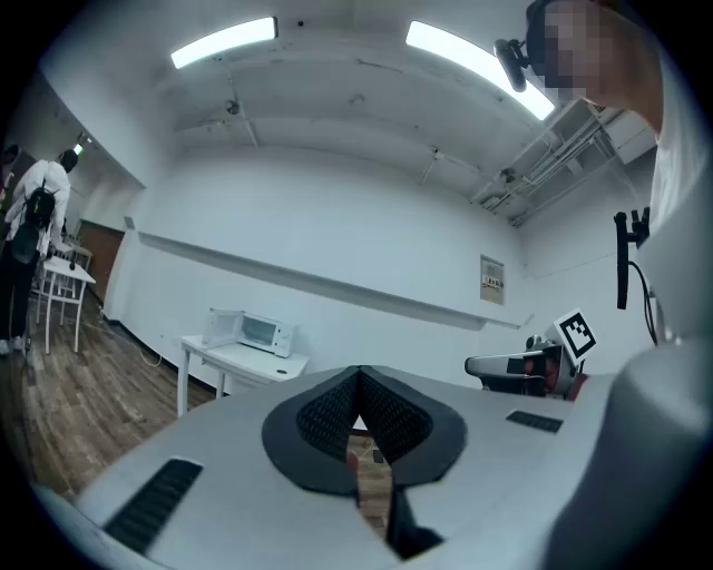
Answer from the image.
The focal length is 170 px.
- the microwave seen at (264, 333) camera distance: 1.250 meters.
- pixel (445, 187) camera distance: 1.951 meters.
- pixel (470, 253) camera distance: 1.791 meters.
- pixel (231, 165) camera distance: 1.676 meters.
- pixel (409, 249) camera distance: 1.681 meters.
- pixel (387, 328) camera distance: 1.624 meters.
